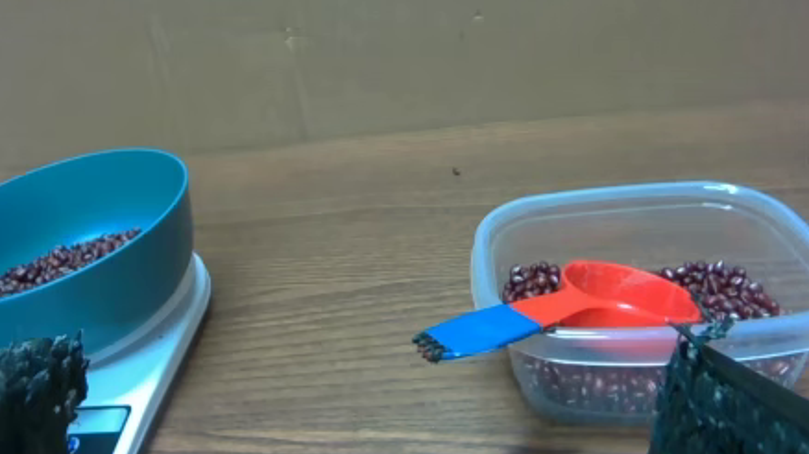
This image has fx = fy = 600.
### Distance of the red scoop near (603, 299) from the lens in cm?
28.1

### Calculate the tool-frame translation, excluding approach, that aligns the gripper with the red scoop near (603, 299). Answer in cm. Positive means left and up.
[-10.6, -10.9]

